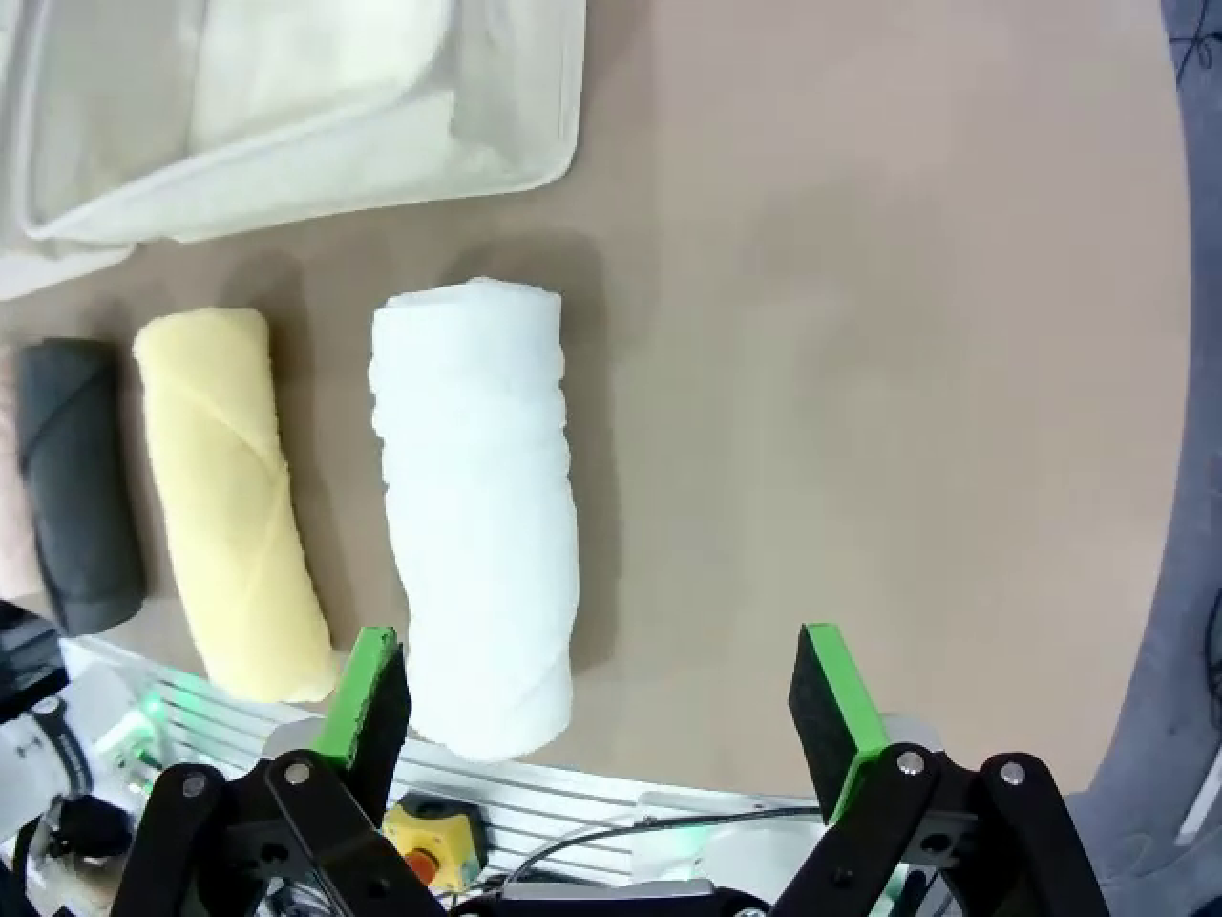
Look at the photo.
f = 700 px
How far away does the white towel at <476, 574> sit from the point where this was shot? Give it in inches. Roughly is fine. 11 in.
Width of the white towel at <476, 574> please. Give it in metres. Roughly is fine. 0.08 m.
